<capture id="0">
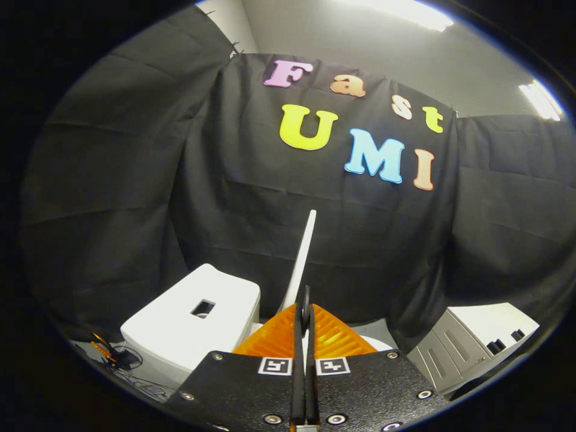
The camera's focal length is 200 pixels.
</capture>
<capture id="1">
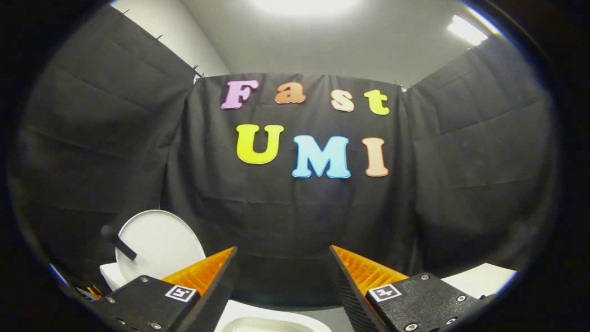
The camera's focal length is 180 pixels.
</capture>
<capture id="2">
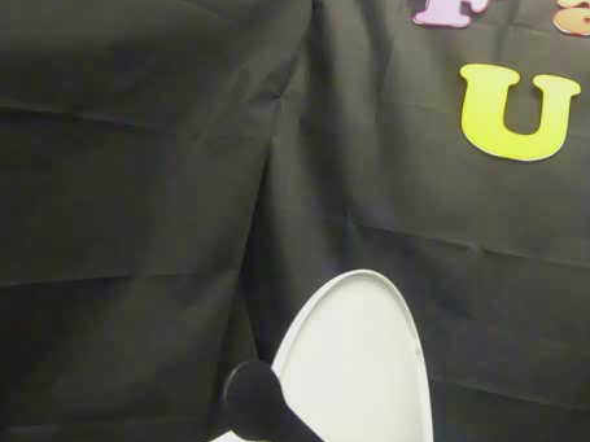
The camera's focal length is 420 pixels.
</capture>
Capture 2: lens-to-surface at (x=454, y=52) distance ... 118.3 cm
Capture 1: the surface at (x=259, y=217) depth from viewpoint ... 107.0 cm
